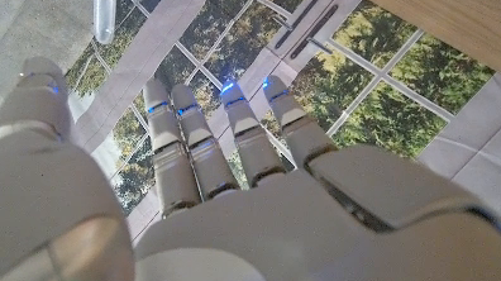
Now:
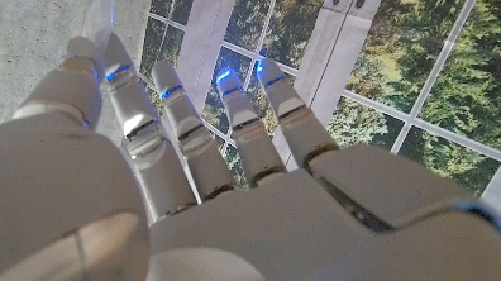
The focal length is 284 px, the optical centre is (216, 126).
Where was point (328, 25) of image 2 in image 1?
[264, 64]
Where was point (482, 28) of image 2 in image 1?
[370, 112]
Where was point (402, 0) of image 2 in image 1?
[324, 66]
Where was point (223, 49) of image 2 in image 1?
[174, 49]
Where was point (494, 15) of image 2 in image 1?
[380, 105]
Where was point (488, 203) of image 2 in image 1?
hidden
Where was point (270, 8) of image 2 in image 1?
[226, 29]
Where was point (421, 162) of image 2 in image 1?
hidden
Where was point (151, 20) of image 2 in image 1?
out of view
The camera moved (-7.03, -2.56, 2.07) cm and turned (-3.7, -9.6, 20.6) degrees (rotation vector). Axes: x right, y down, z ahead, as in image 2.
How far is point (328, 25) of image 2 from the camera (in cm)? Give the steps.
Match in image 1: (264, 64)
Lens distortion: small, but non-square pixels can throw off triangulation
Estimated depth: about 53.1 cm
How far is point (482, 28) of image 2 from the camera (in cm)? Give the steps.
Match in image 1: (370, 112)
Lens distortion: small, but non-square pixels can throw off triangulation
Estimated depth: about 38.9 cm
